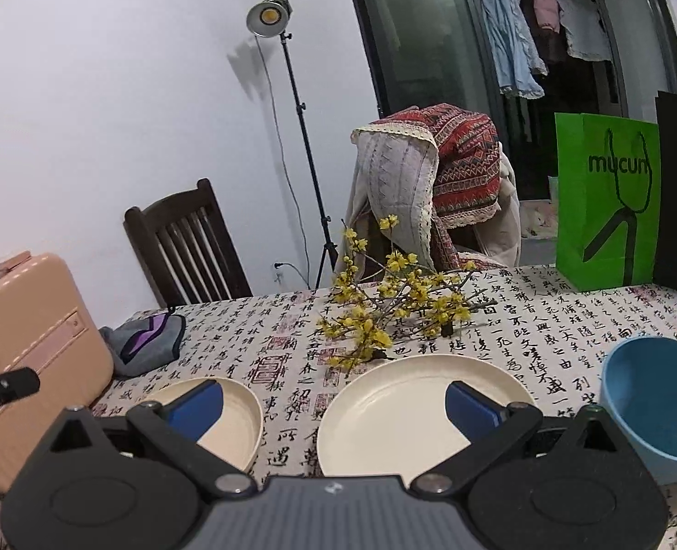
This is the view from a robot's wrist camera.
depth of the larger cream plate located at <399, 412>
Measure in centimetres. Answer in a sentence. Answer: Along the camera's viewing axis, the larger cream plate located at <399, 412> is 31.1 cm out.
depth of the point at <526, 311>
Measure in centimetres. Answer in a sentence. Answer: Along the camera's viewing axis, the point at <526, 311> is 42.6 cm out.
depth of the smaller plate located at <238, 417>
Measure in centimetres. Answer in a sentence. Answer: Along the camera's viewing axis, the smaller plate located at <238, 417> is 34.4 cm out.
